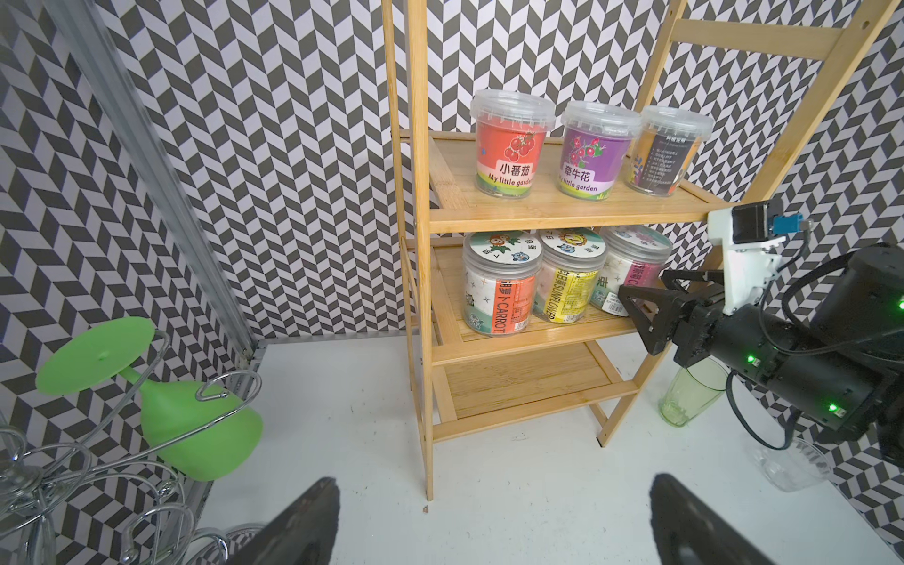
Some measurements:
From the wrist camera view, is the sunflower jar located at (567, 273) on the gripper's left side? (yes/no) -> no
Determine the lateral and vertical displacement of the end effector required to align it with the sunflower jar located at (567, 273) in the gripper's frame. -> Move 3.6 in right and 1.4 in down.
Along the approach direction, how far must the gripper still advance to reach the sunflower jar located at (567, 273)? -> Still 9.8 in.
